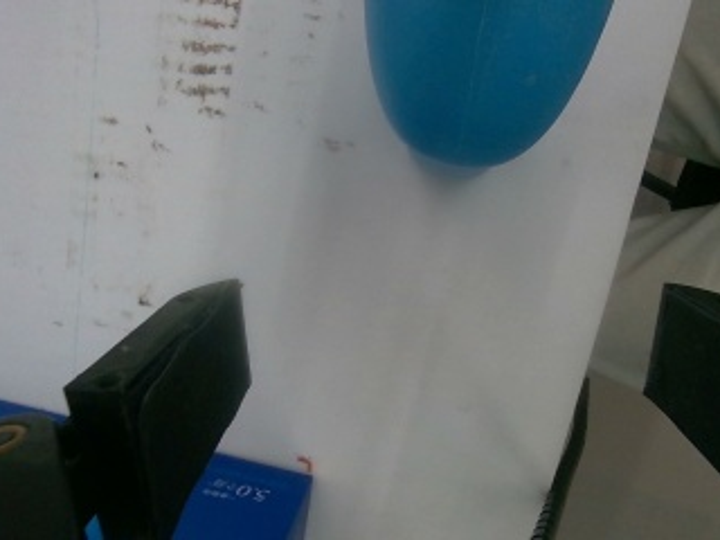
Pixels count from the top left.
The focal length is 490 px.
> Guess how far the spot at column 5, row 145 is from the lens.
291 mm.
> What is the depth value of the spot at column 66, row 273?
299 mm.
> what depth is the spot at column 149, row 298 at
294 mm.
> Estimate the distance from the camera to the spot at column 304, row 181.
268 mm.
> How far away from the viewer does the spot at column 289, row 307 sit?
281 mm.
